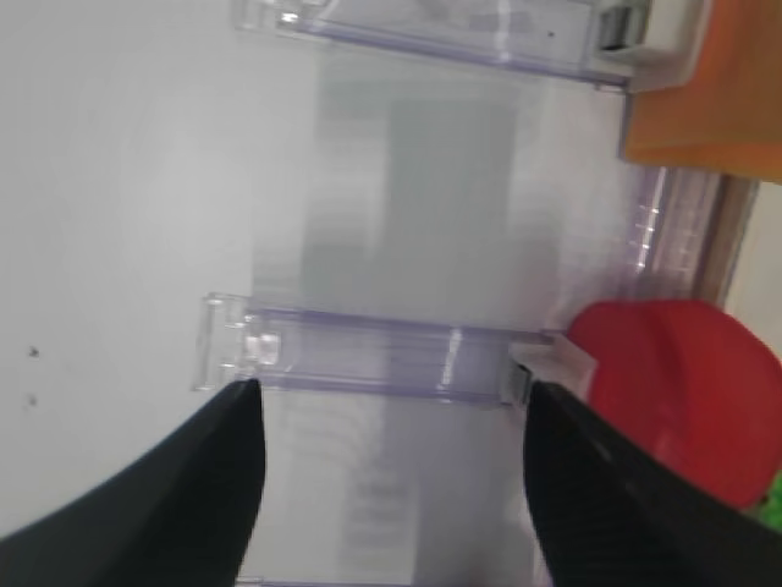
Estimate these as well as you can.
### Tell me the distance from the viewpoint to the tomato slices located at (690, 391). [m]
0.201 m

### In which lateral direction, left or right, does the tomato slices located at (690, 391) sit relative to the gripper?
right

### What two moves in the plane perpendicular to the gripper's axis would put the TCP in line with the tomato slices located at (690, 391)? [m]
right by 0.099 m; down by 0.042 m

